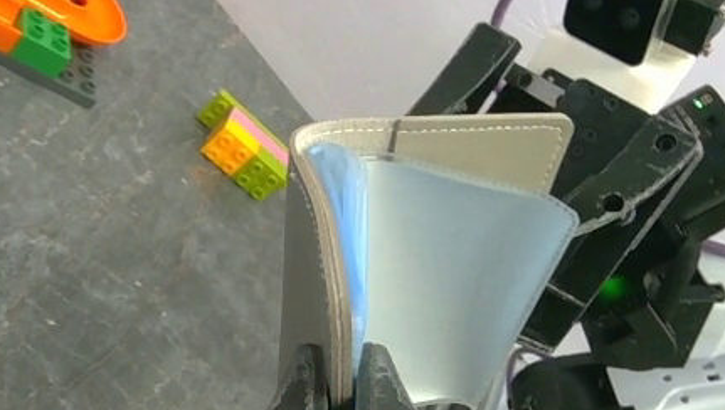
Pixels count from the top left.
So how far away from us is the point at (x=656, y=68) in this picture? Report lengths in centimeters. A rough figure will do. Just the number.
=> 31
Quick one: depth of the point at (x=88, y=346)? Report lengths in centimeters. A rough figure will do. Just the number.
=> 38
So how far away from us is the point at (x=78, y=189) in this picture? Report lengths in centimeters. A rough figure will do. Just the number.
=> 45
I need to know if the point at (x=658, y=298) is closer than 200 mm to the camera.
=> No
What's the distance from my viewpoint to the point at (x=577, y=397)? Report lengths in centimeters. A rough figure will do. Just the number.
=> 48
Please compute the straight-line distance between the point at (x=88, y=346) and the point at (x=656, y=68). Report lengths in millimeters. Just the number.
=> 307
